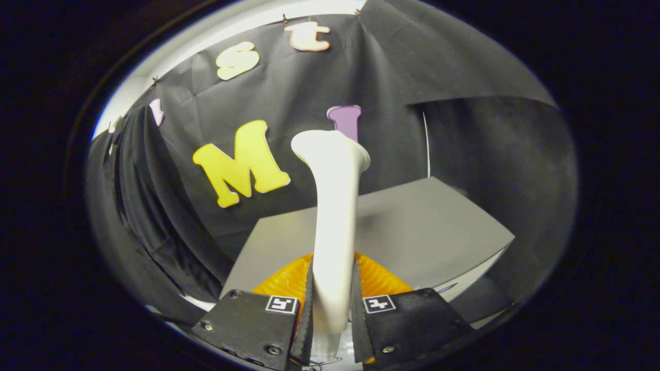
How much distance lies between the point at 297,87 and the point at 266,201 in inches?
20.62

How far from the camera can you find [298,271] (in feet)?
0.346

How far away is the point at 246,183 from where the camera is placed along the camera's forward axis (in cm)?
58.7

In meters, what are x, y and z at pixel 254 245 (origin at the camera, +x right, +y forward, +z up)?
(-0.182, 0.326, -0.152)

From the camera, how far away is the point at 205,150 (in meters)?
0.491

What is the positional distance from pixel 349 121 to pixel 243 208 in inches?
23.04

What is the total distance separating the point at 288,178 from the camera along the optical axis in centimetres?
62.5

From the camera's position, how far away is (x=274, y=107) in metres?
0.516

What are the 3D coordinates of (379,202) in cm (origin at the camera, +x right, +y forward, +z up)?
(10.7, 38.4, -4.1)

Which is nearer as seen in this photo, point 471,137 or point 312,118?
point 471,137

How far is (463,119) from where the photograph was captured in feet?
1.095

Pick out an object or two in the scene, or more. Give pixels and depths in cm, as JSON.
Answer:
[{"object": "slim white plastic garment steamer", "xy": [332, 206], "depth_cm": 13.4}, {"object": "grey table", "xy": [412, 232], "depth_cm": 25.9}]

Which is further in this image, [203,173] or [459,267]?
[203,173]

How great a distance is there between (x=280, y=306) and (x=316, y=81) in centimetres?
68.5

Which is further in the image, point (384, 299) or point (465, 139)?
point (465, 139)

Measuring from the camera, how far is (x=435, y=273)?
16.4cm

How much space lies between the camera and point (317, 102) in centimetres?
53.4

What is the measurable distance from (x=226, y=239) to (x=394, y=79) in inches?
42.01
